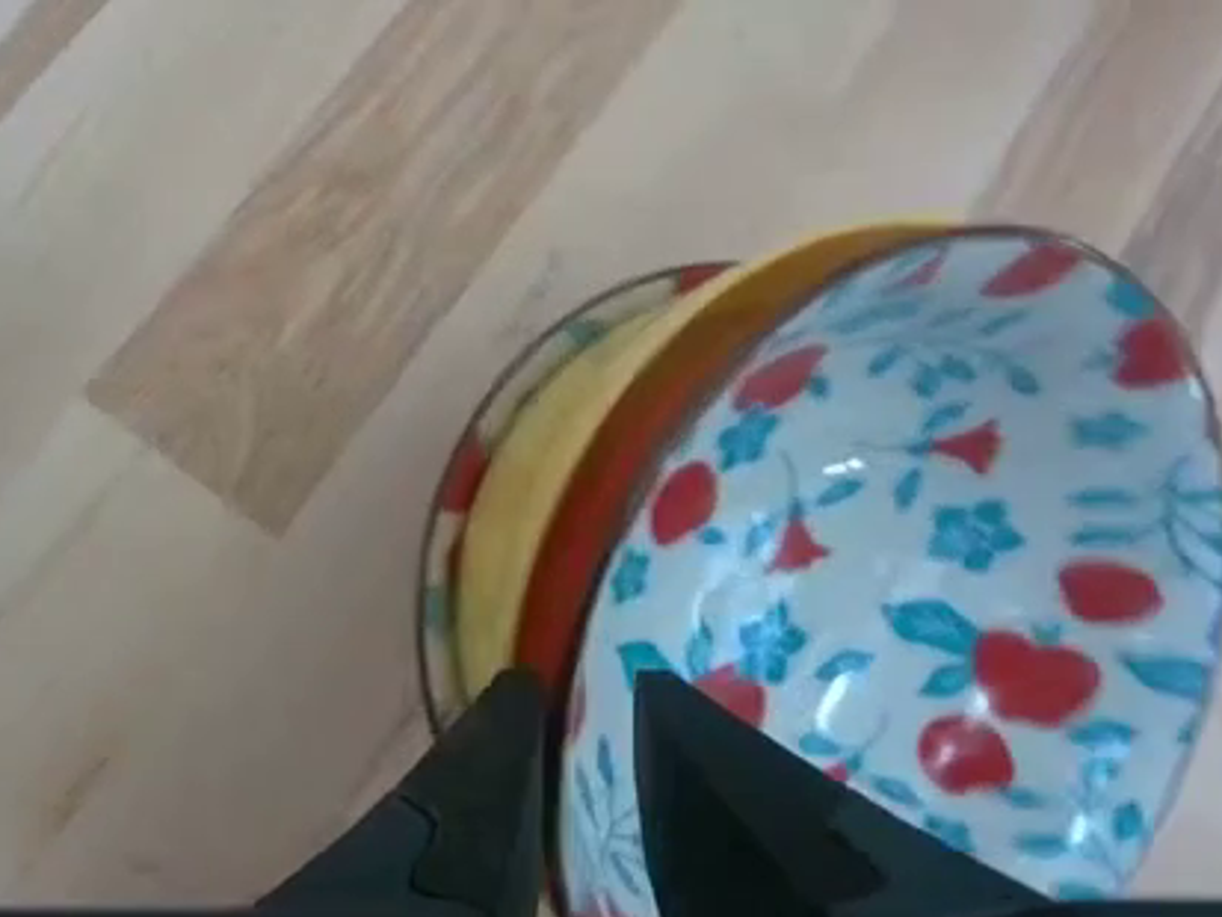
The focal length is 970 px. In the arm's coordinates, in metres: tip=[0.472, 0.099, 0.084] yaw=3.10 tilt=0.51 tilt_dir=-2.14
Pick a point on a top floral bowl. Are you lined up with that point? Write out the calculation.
Top floral bowl: at (892, 563)
Spot straight below the gripper: (427, 664)
Gap right in the picture ~ 0.074 m
Gap up in the picture ~ 0.019 m
Picture right, in the arm's axes = (cos(yaw), sin(yaw)) = (cos(3.10), sin(3.10)) = (-0.999, 0.042)
Picture up, in the arm's axes = (-sin(yaw), cos(yaw)) = (-0.042, -0.999)
Move = gap right * picture right + gap up * picture up = 0.074 * (-0.999, 0.042) + 0.019 * (-0.042, -0.999) = (-0.075, -0.016) m
Goal = tip + move = (0.472, 0.099) + (-0.075, -0.016) = (0.397, 0.083) m
Distance to move = sqrt((-0.075)**2 + (-0.016)**2) = 0.077 m
Lined up (within 0.02 m)? 0.077 >= 0.02, so no
